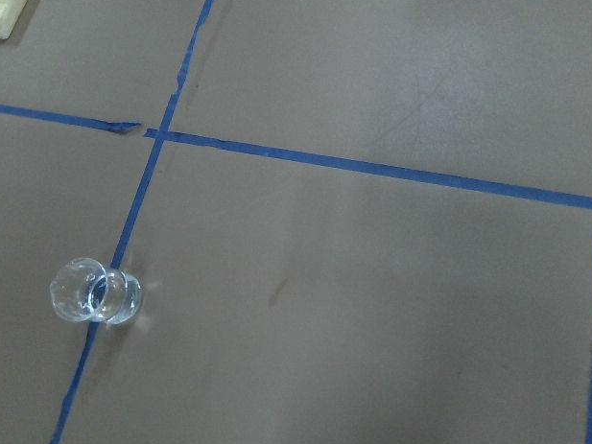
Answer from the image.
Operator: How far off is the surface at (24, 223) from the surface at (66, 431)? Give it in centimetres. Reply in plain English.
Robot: Straight-line distance, the surface at (66, 431) to the surface at (24, 223): 20.3 centimetres.
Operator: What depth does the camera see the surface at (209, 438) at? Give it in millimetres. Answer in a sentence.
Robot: The depth of the surface at (209, 438) is 356 millimetres.
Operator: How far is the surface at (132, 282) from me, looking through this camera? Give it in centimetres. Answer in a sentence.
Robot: The surface at (132, 282) appears at a camera distance of 39.8 centimetres.
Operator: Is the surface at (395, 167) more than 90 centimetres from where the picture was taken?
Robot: nope
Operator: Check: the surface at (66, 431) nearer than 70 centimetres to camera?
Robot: yep
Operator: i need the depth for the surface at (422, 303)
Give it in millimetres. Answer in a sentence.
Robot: The distance between the lens and the surface at (422, 303) is 354 millimetres.
